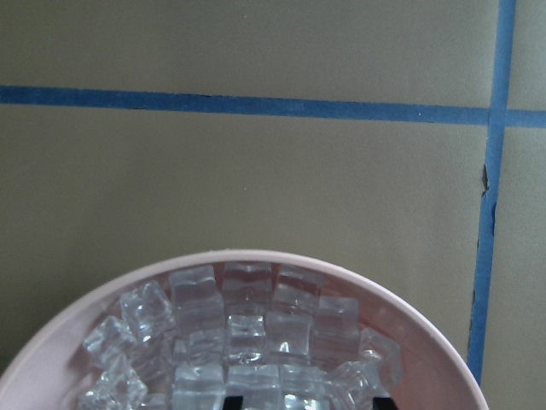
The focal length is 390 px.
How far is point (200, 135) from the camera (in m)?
0.228
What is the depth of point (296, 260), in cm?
13.9
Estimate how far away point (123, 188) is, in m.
0.229
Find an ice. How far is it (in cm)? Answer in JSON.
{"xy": [147, 309], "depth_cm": 18.1}
